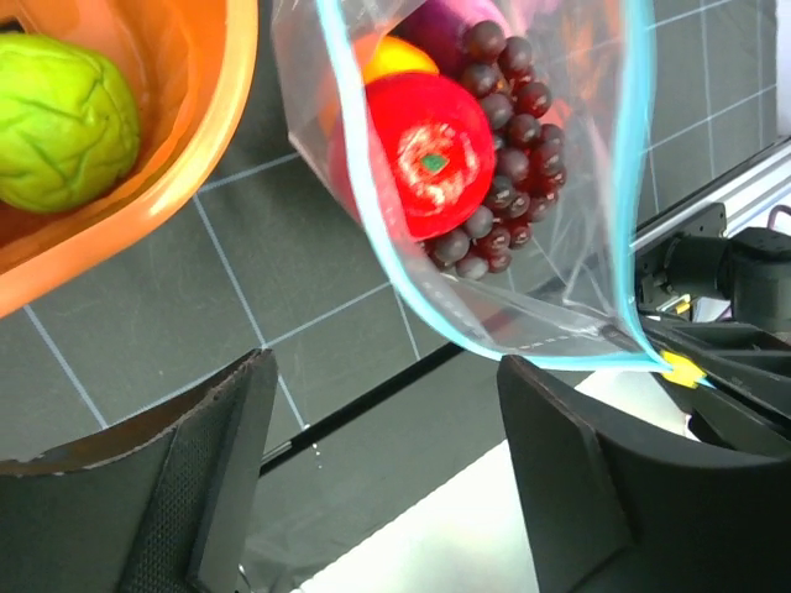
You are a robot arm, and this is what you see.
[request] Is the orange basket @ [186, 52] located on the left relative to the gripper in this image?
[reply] yes
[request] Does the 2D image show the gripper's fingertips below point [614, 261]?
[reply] yes
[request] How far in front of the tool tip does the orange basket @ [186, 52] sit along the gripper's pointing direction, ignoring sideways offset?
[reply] 9 centimeters
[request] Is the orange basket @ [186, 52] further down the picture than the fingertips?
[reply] no
